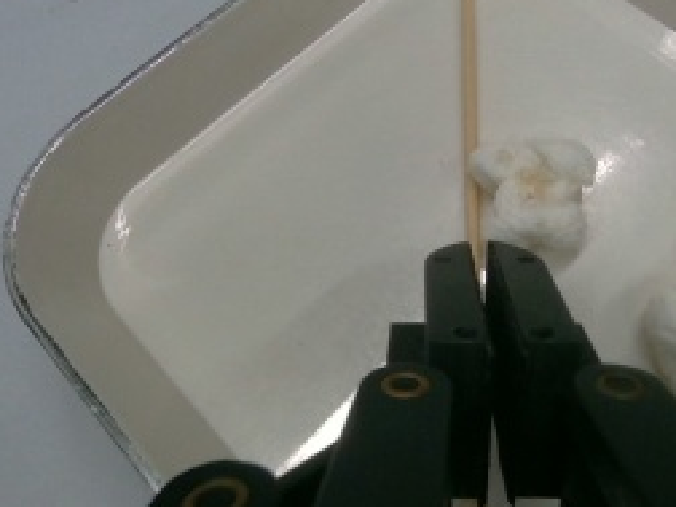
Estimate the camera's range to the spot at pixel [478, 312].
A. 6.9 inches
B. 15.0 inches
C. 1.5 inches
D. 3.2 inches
D.

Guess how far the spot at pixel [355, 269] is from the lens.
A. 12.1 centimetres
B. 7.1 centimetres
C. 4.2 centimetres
A.

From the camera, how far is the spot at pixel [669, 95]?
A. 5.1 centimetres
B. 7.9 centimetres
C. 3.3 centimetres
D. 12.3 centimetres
D.

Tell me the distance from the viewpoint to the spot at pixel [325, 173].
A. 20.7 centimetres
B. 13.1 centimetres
B.

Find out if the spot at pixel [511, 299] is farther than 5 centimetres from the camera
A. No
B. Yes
B.

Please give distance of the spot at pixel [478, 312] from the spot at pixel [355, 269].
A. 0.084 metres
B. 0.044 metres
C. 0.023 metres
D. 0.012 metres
B.

